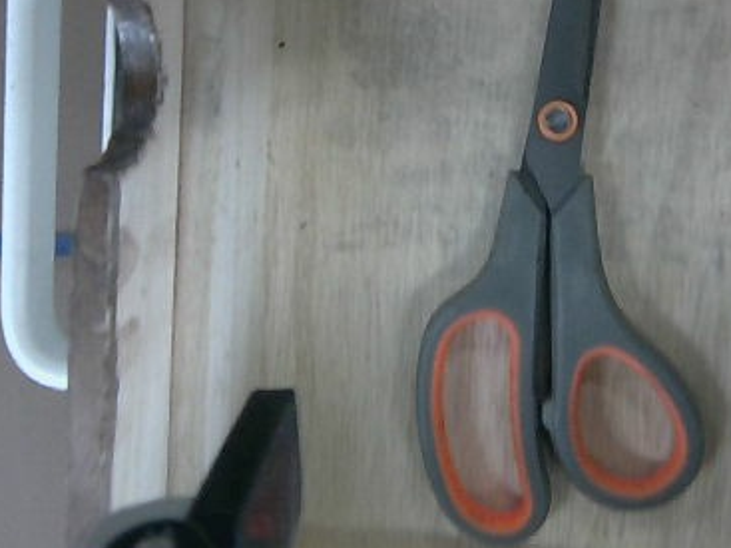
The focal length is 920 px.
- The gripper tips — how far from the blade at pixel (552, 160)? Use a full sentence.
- Measured from the fingertips, the blade at pixel (552, 160) is 9.7 centimetres away.
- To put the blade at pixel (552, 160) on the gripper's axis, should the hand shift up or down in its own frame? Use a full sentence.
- In the gripper's own frame, pointing straight at the blade at pixel (552, 160) requires the gripper to move up.
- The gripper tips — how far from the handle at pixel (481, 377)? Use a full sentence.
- Measured from the fingertips, the handle at pixel (481, 377) is 9.1 centimetres away.
